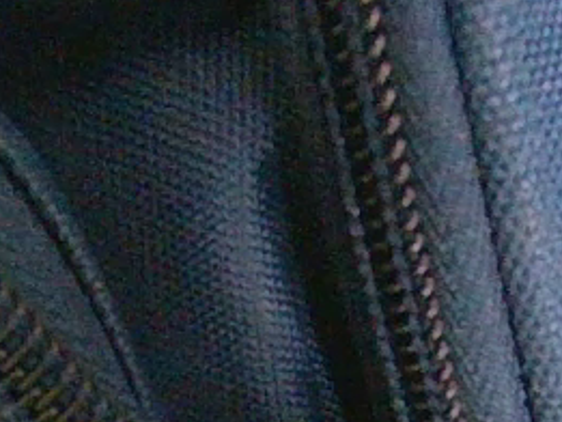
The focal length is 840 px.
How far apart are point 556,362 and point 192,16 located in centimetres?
4.3

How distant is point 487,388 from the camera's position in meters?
0.071

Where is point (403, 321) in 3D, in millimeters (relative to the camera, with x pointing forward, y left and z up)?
(70, -10, -9)

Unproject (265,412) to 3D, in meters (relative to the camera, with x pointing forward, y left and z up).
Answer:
(0.075, 0.001, -0.018)

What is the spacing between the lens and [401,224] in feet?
0.223

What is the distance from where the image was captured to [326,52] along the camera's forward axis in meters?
0.066

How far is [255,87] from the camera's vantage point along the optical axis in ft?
0.243

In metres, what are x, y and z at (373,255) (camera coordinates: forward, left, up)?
(0.069, -0.008, -0.004)

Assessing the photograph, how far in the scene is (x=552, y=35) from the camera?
7.3 cm

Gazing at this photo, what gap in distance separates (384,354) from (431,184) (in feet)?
0.050

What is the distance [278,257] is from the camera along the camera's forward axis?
0.076 metres

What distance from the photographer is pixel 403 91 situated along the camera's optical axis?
0.216 feet

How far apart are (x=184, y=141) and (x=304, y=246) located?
0.56 inches

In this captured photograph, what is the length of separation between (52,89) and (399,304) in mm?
35

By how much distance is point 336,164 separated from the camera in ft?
0.225

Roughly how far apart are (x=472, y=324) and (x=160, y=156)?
3.0 cm

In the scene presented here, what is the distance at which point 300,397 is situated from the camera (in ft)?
0.252
